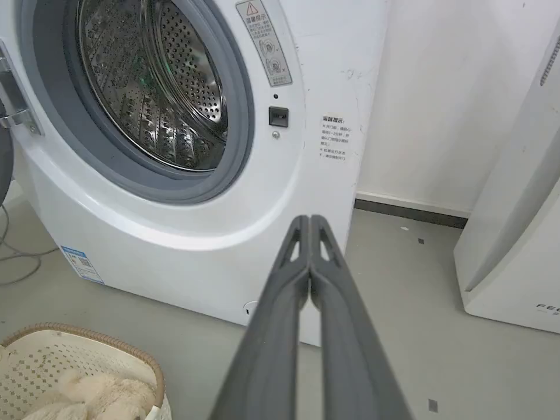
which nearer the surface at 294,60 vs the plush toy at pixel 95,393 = The surface at 294,60
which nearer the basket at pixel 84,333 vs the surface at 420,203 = The basket at pixel 84,333
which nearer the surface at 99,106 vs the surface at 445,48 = The surface at 99,106
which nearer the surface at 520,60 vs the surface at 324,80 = The surface at 324,80
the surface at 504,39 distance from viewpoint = 0.58 metres
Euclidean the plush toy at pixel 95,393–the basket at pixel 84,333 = 0.09 metres
